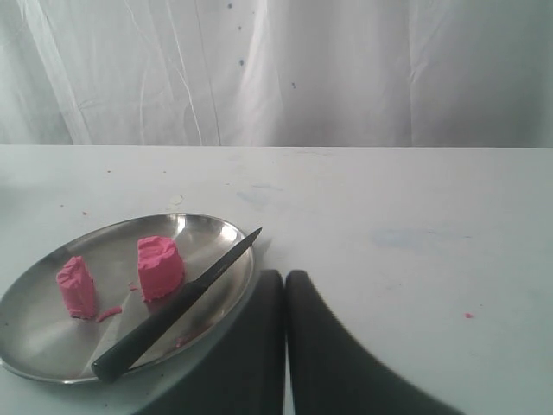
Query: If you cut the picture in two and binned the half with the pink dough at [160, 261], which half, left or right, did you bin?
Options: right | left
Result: left
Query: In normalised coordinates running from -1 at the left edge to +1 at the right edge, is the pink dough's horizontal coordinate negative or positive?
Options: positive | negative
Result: negative
